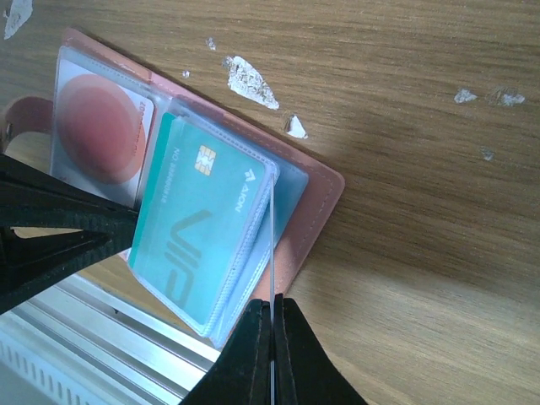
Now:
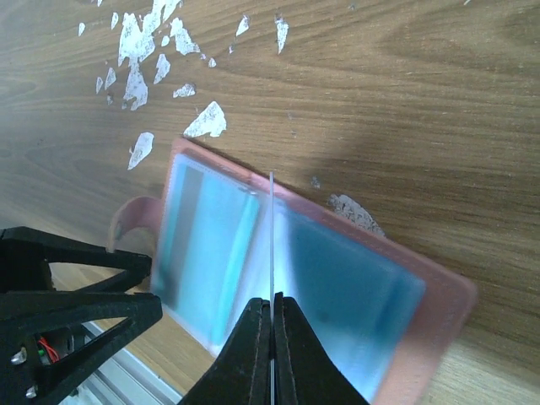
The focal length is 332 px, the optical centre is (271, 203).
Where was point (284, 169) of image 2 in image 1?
[181, 31]
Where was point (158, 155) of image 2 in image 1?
[41, 20]
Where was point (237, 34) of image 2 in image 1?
out of view
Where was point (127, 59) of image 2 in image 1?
out of view
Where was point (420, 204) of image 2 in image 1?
[304, 61]
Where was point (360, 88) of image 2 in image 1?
out of view
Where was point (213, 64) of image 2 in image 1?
out of view
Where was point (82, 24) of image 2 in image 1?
out of view
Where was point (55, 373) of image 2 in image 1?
moved
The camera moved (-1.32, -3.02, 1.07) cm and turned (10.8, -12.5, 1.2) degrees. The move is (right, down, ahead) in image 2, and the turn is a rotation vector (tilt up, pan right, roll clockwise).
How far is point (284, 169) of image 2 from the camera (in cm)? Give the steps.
Match in image 1: (181, 31)
Lens distortion: small
Without the rotation = (181, 31) rotated by (-10.8, 12.5, -1.2) degrees = (257, 109)
Shift in y = 109 - 169 = -60 px
Pixels from centre = 109 - 203 = -94 px
Depth = (focal length * move down - pixels from centre * move ahead) / shift = (332 * (-3.02) - (-94) * 1.07) / (-60) = (-1002.64 - (-100.58)) / (-60) = -902.06 / (-60) = 15.0 cm
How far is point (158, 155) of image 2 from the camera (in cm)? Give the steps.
Match in image 1: (41, 20)
Lens distortion: small
Without the rotation = (41, 20) rotated by (-10.8, 12.5, -1.2) degrees = (145, 113)
Shift in y = 113 - 155 = -42 px
Pixels from centre = 113 - 203 = -90 px
Depth = (focal length * move down - pixels from centre * move ahead) / shift = (332 * (-3.02) - (-90) * 1.07) / (-42) = (-1002.64 - (-96.3)) / (-42) = -906.34 / (-42) = 21.6 cm
